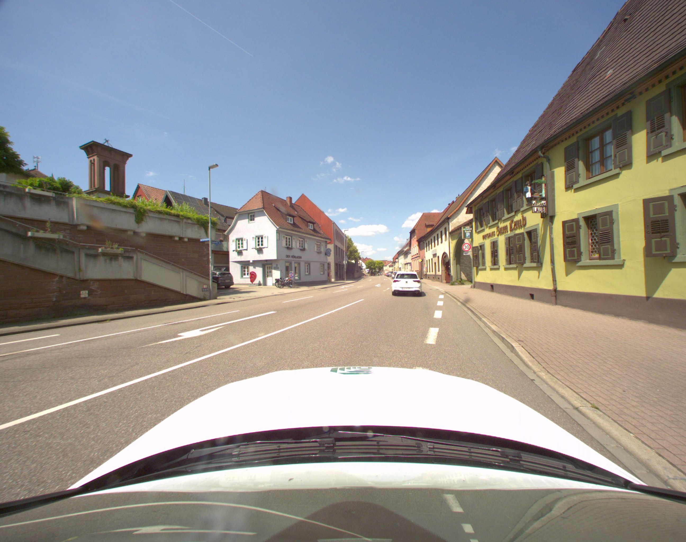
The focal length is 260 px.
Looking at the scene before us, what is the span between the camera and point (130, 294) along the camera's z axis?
12.1 metres

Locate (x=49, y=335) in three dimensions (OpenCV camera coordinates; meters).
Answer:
(-8.63, 1.88, 7.42)

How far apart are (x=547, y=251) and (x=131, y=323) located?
1531cm

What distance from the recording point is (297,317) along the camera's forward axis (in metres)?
8.49

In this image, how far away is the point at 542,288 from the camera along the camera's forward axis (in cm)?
1009

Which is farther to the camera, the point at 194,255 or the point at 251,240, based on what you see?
the point at 251,240

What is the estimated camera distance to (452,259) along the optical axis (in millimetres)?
23673

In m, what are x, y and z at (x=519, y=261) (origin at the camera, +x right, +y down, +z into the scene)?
(7.76, -0.38, 11.63)

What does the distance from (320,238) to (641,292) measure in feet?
91.9

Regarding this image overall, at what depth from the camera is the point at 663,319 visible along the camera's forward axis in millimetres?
6160

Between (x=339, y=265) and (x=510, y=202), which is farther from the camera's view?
(x=339, y=265)

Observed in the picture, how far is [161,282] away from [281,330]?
10.3 meters

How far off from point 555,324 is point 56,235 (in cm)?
1977

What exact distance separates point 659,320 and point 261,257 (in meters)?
25.6

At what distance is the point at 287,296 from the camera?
1750cm

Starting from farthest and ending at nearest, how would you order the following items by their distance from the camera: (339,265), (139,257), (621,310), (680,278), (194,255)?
1. (339,265)
2. (194,255)
3. (139,257)
4. (621,310)
5. (680,278)

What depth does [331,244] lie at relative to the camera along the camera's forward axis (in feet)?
137

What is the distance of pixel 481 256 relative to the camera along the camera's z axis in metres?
17.1

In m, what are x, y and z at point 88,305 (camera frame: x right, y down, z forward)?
(-10.80, 1.49, 10.70)

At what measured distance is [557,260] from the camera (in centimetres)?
918

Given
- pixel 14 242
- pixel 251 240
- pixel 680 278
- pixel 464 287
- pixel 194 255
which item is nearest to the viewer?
pixel 680 278

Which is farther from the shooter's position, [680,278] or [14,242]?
[14,242]

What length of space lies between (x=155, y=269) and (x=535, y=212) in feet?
56.2
